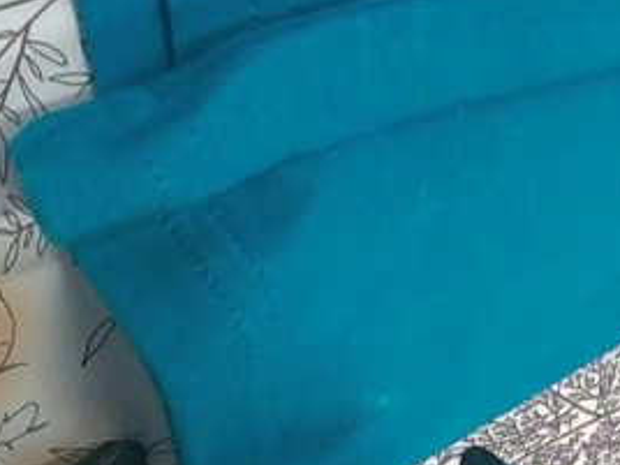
Q: Find the distance between the shirt at column 505, row 137 and the camera. Roughly is fine.
A: The camera is 16 cm from the shirt at column 505, row 137.
Q: What's the depth to the spot at pixel column 292, row 380? Roughly is fine.
A: Looks like 15 cm.
Q: Where along the depth axis is the spot at pixel column 288, row 257, counting from the camera? Roughly is fine.
A: Approximately 14 cm.
Q: Depth estimate for the spot at pixel column 158, row 297, please. Roughly is fine.
A: It's about 13 cm away.
Q: How far away does the spot at pixel column 396, row 183 sit from the point where this was shot? Roughly is fine.
A: Close to 15 cm.
Q: Compute the depth of the spot at pixel column 440, row 304 in camera coordinates. Roughly is fine.
A: 16 cm or so.
Q: Is the spot at pixel column 507, row 440 farther from the camera than the spot at pixel column 42, row 126? Write 1 for yes and 0 for no.
A: 1
Q: Between the shirt at column 505, row 137 and the spot at pixel column 507, row 440, what's the distance? Roughly is fine.
A: Somewhere around 7 cm.
